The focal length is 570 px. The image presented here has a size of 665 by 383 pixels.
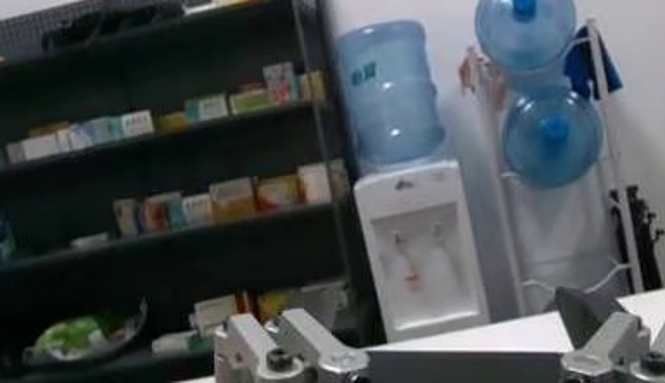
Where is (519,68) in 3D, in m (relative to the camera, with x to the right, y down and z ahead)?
(0.493, -0.326, 1.430)

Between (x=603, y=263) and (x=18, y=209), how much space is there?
2101 mm

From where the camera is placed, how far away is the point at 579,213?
5.966 ft

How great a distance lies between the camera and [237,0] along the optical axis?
1760mm

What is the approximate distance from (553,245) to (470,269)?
0.475m

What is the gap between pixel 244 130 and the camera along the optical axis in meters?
2.026

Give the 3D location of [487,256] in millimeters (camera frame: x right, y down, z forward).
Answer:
(541, 225, 1918)

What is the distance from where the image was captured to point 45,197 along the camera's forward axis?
222.8 cm

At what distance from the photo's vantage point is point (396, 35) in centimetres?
157.1

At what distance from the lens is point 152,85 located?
207.5cm

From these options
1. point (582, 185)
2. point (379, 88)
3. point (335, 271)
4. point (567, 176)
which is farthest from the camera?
point (335, 271)

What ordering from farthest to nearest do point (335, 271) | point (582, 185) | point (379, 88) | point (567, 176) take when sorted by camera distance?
point (335, 271) > point (582, 185) > point (379, 88) > point (567, 176)

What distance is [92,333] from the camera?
6.298 ft

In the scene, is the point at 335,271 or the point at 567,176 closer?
the point at 567,176

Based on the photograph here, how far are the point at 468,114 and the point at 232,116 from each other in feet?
2.513

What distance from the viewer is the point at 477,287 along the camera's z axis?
1557mm

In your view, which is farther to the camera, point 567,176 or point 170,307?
point 170,307

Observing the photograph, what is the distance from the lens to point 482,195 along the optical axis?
1891 mm

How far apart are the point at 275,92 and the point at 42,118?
3.025 feet

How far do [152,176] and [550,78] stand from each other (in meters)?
1.407

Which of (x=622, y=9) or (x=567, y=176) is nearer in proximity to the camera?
(x=567, y=176)

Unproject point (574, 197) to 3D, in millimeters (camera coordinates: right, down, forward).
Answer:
(816, 22, 1816)

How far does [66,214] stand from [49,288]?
279 mm
